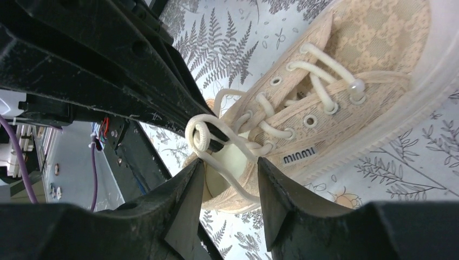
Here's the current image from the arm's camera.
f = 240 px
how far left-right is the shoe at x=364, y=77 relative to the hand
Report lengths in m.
0.080 metres to the right
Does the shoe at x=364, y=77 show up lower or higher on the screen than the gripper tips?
higher
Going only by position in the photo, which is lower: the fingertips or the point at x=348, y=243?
the point at x=348, y=243
